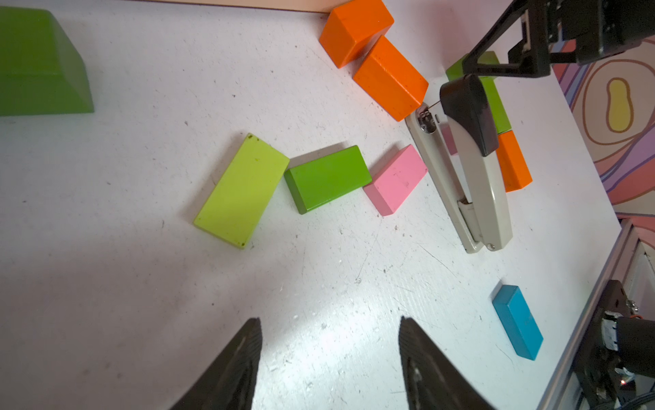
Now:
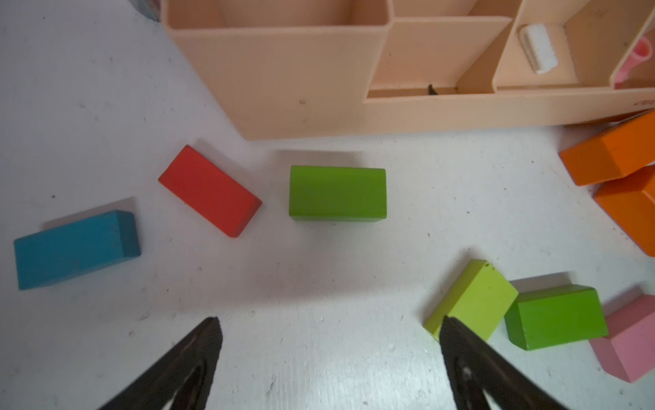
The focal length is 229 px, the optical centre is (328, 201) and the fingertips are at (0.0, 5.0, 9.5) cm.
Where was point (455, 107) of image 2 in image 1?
out of view
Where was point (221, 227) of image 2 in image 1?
out of view
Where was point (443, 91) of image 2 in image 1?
out of view
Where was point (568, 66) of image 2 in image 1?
out of view
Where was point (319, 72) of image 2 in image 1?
out of view
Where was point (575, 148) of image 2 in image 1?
[325, 29]
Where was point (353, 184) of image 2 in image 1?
out of view
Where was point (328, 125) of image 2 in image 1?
out of view
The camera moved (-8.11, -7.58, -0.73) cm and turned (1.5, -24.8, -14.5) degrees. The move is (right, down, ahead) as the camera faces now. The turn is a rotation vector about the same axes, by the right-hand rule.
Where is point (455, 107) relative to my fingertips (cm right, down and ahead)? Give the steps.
Match in image 1: out of view, so can't triangulate
Depth ~ 14.2 cm
Right of the camera ~ 7.9 cm
Down from the camera ~ -5.5 cm
From the fingertips = (right, down, depth) - fingertips = (7.9, -5.5, 14.2) - (0.0, 5.0, 9.5) = (7.9, -10.5, 4.7) cm
Between the fingers? no
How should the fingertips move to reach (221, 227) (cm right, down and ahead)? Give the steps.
Match in image 1: out of view, so can't triangulate
Depth ~ 14.7 cm
Right of the camera ~ -6.9 cm
Down from the camera ~ 1.5 cm
From the fingertips = (right, down, depth) - fingertips = (-6.9, 1.5, 14.7) - (0.0, 5.0, 9.5) = (-6.9, -3.5, 5.2) cm
Between the fingers? no
